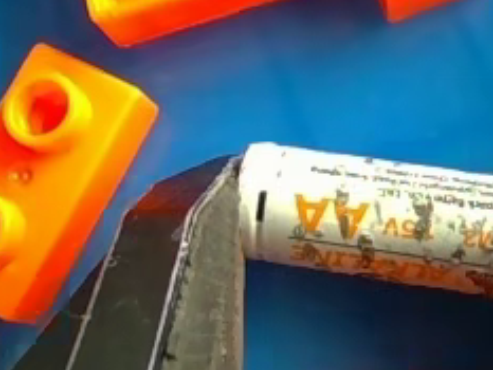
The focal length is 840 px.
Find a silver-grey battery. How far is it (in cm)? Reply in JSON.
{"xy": [443, 233], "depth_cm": 9.4}
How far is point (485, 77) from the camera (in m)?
0.115
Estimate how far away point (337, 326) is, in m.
0.106
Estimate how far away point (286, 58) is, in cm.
11.8
